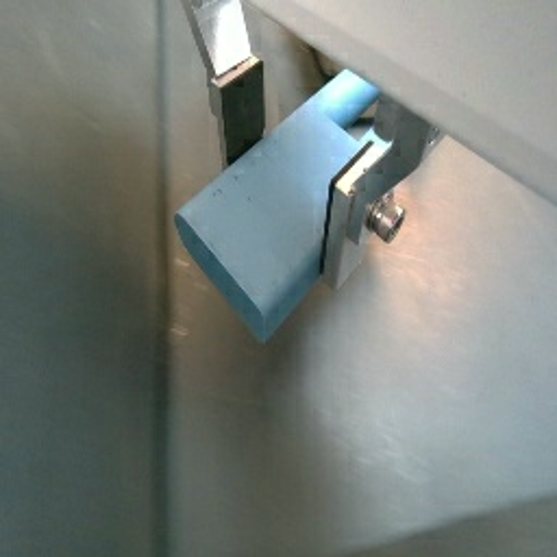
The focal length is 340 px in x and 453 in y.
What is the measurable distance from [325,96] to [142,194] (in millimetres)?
110

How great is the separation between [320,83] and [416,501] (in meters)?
0.242

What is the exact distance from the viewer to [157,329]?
173mm

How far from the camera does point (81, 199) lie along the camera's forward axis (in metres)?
0.163

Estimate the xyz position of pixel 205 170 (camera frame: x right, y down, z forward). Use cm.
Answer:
(-4.5, -5.5, 23.2)

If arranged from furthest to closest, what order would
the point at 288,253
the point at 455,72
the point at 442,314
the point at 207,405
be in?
the point at 442,314 → the point at 207,405 → the point at 288,253 → the point at 455,72

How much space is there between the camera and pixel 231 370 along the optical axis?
6.74 inches

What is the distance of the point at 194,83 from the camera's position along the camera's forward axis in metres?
0.275

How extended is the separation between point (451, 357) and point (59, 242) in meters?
0.197

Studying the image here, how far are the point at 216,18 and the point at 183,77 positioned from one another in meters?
0.165

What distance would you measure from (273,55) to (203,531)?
28.1 centimetres

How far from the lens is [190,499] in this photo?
145 millimetres

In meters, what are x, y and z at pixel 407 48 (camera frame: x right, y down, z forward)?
(0.026, -0.033, 0.065)

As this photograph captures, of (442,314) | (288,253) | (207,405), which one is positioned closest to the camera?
(288,253)

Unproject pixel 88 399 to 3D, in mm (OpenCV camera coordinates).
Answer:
(-71, 35, 130)

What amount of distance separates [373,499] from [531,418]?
91 millimetres

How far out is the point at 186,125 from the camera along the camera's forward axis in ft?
0.826

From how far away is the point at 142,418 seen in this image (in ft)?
0.474

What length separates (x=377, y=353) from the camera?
0.180 metres

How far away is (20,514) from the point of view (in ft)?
0.338

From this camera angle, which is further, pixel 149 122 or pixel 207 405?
pixel 149 122

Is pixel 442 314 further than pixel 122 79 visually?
No

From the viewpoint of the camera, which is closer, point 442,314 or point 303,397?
point 303,397
